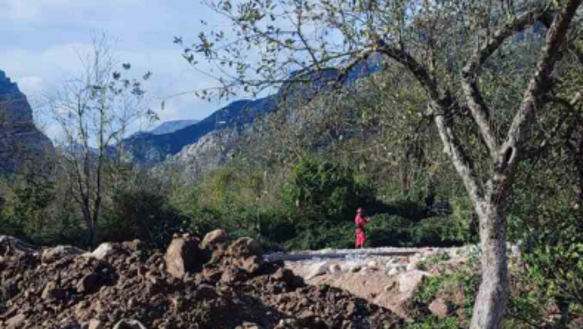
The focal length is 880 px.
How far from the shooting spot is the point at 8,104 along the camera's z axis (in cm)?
2503

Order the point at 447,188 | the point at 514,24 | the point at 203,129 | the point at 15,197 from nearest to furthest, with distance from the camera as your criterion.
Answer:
the point at 514,24 < the point at 447,188 < the point at 15,197 < the point at 203,129

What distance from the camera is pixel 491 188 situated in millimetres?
6587

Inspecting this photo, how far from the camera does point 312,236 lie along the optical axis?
74.1 ft

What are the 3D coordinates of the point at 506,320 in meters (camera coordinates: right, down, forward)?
(2.01, 1.46, 8.19)

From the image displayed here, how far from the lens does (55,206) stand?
852 inches

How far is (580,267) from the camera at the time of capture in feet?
26.1

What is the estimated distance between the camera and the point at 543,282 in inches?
319

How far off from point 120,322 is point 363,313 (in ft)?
10.3

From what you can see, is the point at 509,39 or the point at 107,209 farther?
the point at 107,209

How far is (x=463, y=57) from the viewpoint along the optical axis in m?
7.30

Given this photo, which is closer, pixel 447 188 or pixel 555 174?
pixel 555 174

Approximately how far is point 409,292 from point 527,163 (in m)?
3.62

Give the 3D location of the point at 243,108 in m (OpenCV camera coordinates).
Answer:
(-0.40, -0.46, 7.47)

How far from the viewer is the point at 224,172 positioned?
101ft

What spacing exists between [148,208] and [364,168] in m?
11.6

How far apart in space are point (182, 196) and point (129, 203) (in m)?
3.48

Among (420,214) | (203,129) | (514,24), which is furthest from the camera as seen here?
(203,129)

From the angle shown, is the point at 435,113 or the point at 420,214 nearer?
the point at 435,113

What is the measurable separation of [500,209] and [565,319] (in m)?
2.09

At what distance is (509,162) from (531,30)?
2426mm

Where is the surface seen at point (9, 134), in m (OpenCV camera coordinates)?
(-7.06, -0.74, 22.18)

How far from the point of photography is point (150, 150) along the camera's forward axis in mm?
27243
